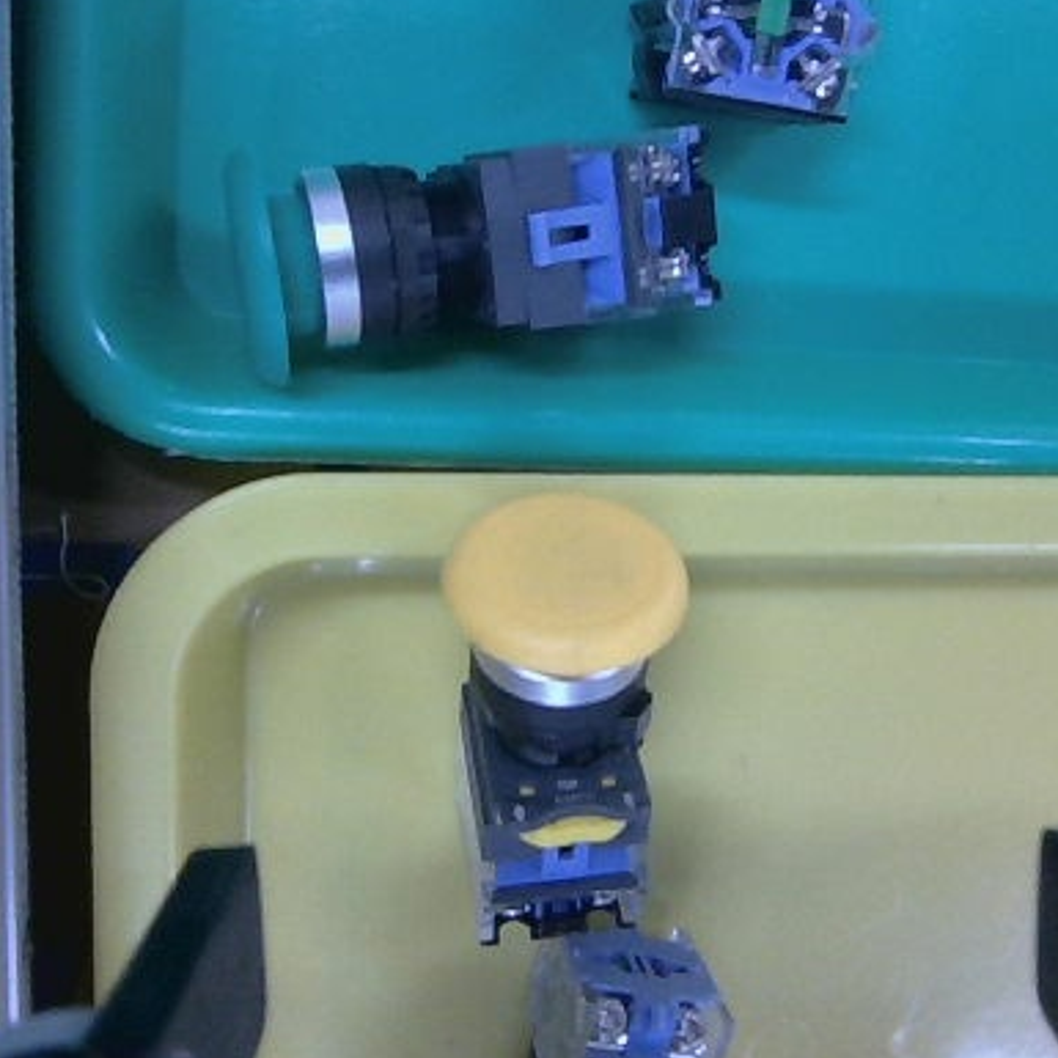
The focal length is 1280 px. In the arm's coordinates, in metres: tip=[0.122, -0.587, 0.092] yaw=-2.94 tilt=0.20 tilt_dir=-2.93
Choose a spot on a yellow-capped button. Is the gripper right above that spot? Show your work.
Yellow-capped button: at (556, 740)
Where the gripper would land: (569, 744)
Error right in the picture: about -0.001 m
Error up in the picture: about 0.000 m
Picture right, in the arm's axes = (cos(yaw), sin(yaw)) = (cos(-2.94), sin(-2.94)) = (-0.980, -0.200)
Picture up, in the arm's axes = (-sin(yaw), cos(yaw)) = (0.200, -0.980)
Move = error right * picture right + error up * picture up = -0.001 * (-0.980, -0.200) + 0.000 * (0.200, -0.980) = (0.001, 0.000) m
Target = tip + move = (0.122, -0.587) + (0.001, 0.000) = (0.123, -0.587) m
Length of the move = sqrt(0.001^2 + 0.000^2) = 0.001 m
Lined up (within 0.02 m)? 0.001 < 0.02, so yes
